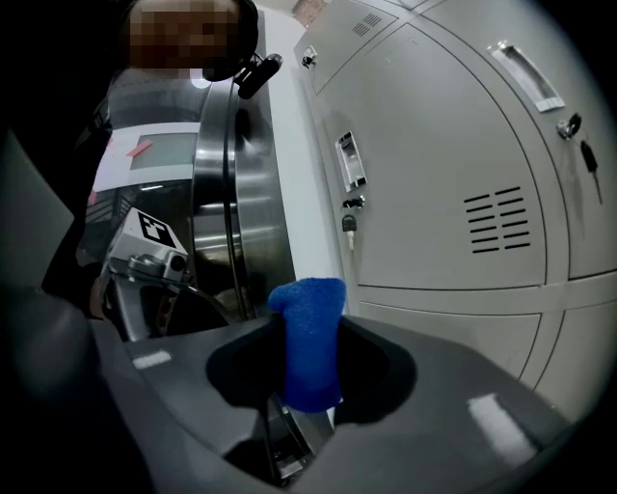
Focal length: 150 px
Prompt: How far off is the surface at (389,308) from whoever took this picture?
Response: 19.4 cm

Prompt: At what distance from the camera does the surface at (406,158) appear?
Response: 15.1 cm

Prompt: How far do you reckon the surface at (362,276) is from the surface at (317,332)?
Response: 18.0 cm

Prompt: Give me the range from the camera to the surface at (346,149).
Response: 22.7 cm

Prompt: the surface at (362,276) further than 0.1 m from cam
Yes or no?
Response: yes

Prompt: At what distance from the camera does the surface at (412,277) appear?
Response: 16.5 cm

